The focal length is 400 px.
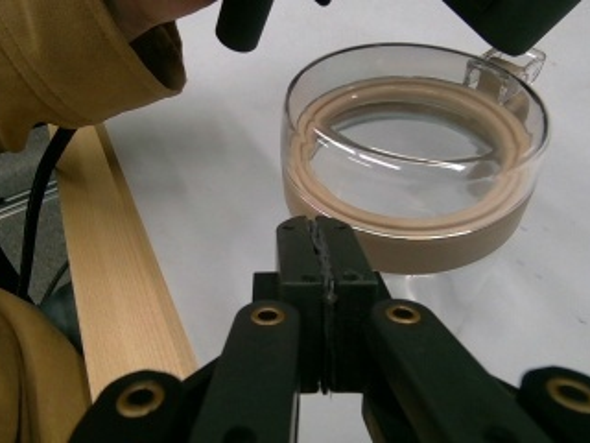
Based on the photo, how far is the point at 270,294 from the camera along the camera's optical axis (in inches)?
3.38

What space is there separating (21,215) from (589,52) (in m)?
1.267

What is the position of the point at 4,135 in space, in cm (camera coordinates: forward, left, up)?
(22.6, 17.0, 5.0)

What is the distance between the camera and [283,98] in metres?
0.314

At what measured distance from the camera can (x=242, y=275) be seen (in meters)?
0.214

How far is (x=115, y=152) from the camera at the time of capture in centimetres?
29.0

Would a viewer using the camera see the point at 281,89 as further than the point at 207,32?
No

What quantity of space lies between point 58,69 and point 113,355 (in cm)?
15.2

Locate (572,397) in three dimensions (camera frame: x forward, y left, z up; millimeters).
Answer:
(54, -37, -23)

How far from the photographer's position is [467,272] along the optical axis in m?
0.205

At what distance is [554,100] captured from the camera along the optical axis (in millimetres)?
281

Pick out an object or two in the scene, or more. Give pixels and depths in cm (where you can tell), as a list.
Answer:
- sleeve [26, 76]: 20.3 cm
- container [412, 150]

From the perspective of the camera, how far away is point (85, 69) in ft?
0.668

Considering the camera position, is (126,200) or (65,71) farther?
(126,200)

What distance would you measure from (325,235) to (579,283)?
16.5cm

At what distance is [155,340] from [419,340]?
0.596 ft

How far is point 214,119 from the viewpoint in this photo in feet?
0.998

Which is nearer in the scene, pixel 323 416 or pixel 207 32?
pixel 323 416
